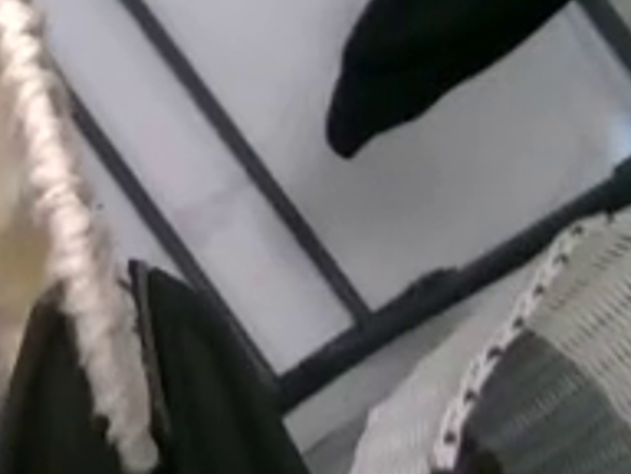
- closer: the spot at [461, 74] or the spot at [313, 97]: the spot at [461, 74]
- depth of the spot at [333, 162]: 1.28 m
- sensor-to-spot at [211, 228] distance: 1.17 m
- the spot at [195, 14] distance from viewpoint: 1.27 m
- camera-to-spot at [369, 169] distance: 1.31 m
